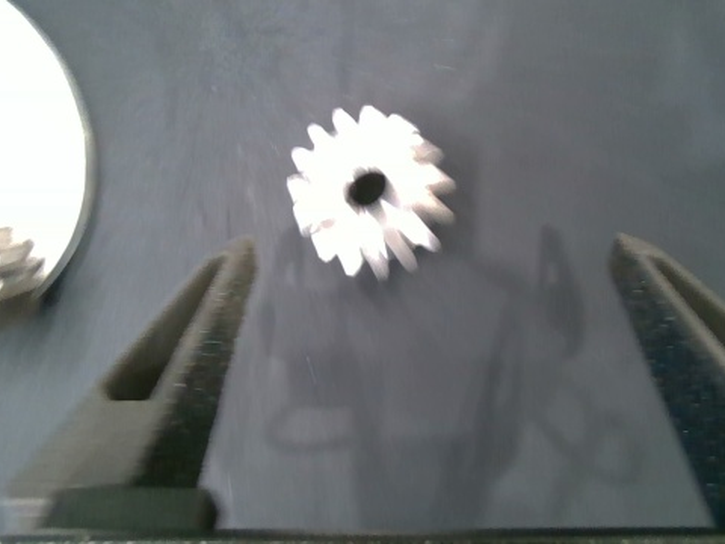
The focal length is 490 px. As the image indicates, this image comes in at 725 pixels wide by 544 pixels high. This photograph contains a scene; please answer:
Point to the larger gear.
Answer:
(369, 189)

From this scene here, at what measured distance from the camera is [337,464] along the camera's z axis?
0.206 meters

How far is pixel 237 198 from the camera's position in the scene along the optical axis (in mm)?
186

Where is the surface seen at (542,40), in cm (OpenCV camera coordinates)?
(6.2, -8.0, 16.5)

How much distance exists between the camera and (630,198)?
173mm

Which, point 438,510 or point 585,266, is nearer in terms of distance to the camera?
point 585,266

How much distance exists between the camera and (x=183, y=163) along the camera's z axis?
7.27 inches

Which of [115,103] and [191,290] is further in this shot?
[115,103]

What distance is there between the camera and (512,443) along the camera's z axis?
197 millimetres

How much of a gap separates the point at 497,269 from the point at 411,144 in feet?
0.199

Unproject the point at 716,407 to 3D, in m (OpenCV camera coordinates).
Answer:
(0.061, 0.023, 0.081)

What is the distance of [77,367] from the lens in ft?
0.675

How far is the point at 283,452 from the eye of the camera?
0.206 meters

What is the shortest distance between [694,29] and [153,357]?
19.3cm

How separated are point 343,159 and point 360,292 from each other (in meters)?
0.055

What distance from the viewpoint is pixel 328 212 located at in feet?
0.522

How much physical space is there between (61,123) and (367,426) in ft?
0.527

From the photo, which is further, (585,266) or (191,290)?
(585,266)
